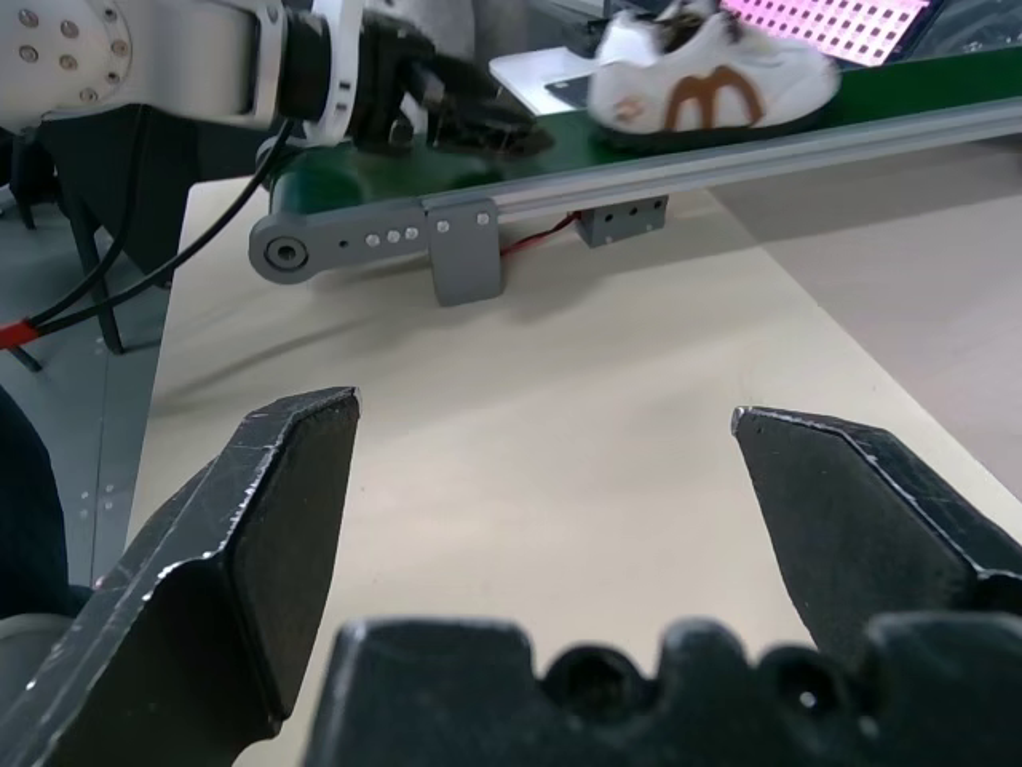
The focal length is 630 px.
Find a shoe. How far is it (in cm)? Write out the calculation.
Pixel: (693, 79)
Endpoints: (590, 86), (826, 57)
Apparent size = sqrt((826 - 590)^2 + (86 - 57)^2) = 238 px
True size ≈ 14.6 cm
Depth = focal length * true size / apparent size = 630 * 14.6 / 238 = 38.6 cm
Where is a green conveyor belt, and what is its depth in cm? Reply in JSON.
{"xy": [324, 179], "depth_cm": 36.3}
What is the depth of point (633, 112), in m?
0.370
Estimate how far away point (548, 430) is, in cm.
31.1
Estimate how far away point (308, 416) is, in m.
0.080
